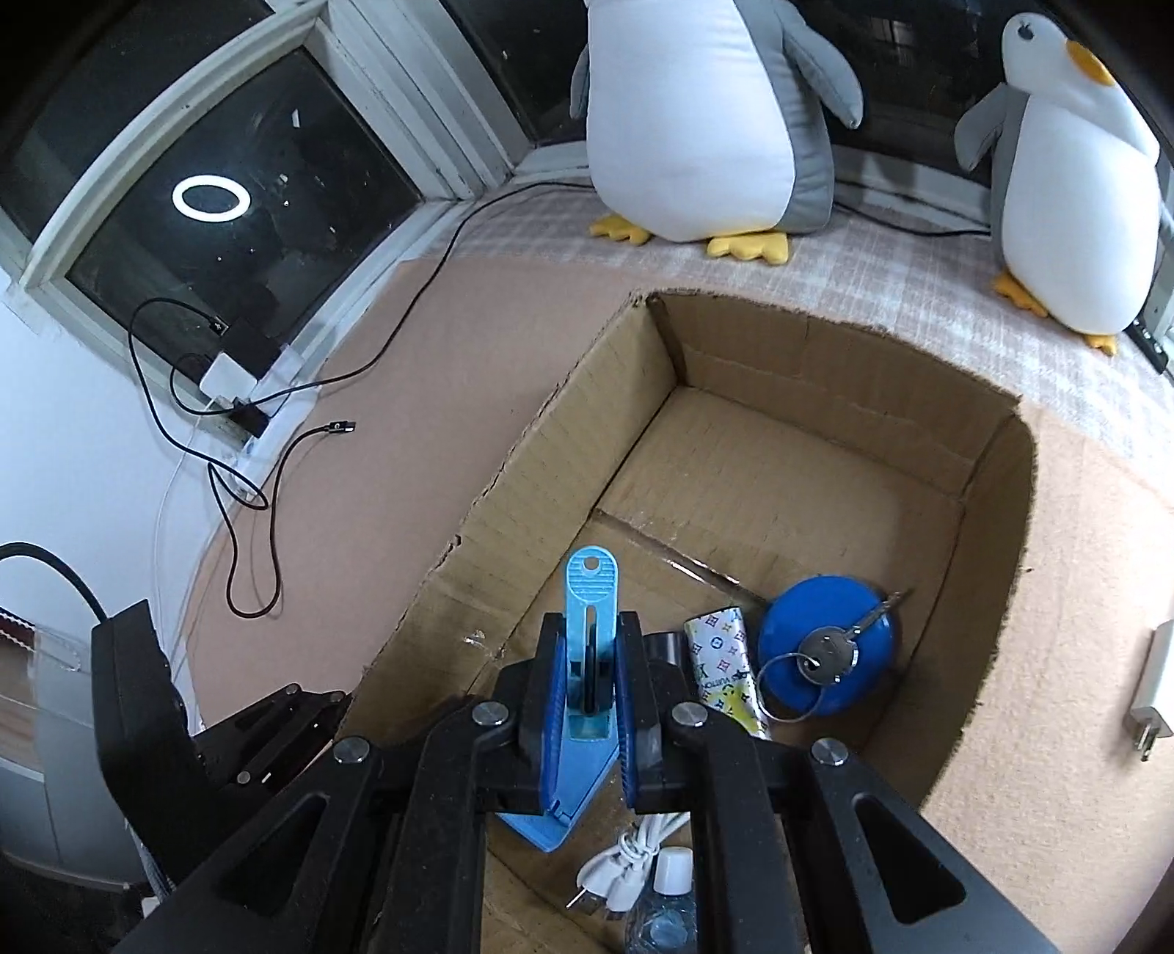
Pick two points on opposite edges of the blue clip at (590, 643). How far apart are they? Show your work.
Physical size ≈ 1.1 cm
Endpoints: (567, 643), (614, 643)
Apparent size = 614 − 567 = 47 px
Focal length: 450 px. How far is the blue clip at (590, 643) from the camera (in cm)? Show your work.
Depth = focal length × physical size ÷ apparent size = 450 × 1.1 ÷ 47 = 10.5 cm
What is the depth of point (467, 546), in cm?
16.4
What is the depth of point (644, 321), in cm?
18.6
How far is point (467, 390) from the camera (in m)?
0.292
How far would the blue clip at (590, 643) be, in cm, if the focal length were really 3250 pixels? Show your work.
Depth = focal length × physical size ÷ apparent size = 3250 × 1.1 ÷ 47 = 76.1 cm
